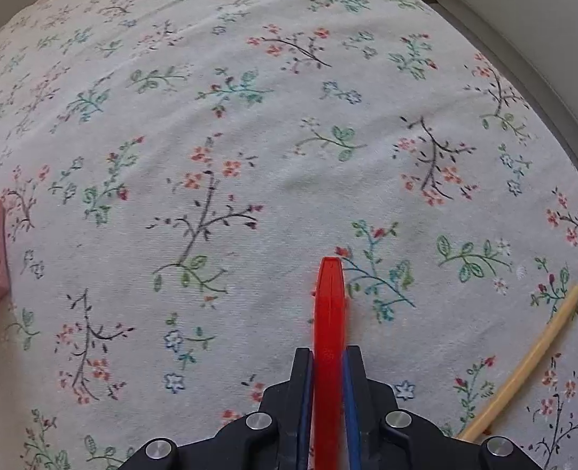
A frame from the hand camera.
farther from lens, the spot at pixel (x=526, y=430) or the spot at pixel (x=504, y=204)	spot at pixel (x=504, y=204)
camera range to the spot at pixel (x=352, y=233) (cm)	14.9
distance camera to the spot at pixel (x=225, y=289) (cm)	14.3
sensor-to-spot at pixel (x=175, y=152) distance (cm)	16.8
range to the spot at pixel (x=403, y=160) (cm)	16.0
the spot at pixel (x=493, y=82) camera range (cm)	18.2
the spot at pixel (x=504, y=204) distance from the spot at pixel (x=403, y=160) (cm)	6.2
